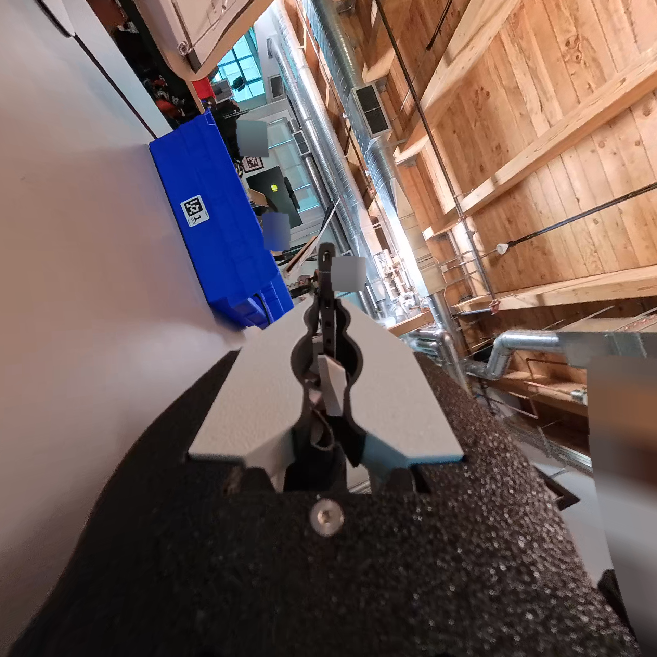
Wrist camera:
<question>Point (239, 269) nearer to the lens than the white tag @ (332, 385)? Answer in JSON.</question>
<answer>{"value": false}</answer>
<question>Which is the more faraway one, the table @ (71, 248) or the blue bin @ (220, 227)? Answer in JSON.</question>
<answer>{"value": "blue bin"}</answer>
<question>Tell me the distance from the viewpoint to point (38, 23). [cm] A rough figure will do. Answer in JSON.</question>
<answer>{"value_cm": 23}</answer>
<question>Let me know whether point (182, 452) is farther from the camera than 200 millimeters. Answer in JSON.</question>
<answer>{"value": false}</answer>
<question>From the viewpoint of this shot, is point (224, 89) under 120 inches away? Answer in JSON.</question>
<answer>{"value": false}</answer>
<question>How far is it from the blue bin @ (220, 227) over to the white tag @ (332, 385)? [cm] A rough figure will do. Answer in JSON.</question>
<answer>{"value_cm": 30}</answer>
